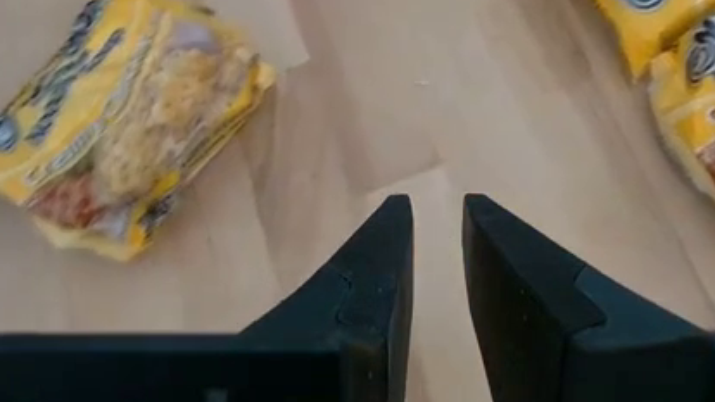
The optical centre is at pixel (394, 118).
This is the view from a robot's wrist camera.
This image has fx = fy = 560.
Compute the position of the yellow noodle packet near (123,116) relative to the camera in centimetres. Axis convention: x right, y down, z forward.
Answer:
(-12.0, -0.2, 25.3)
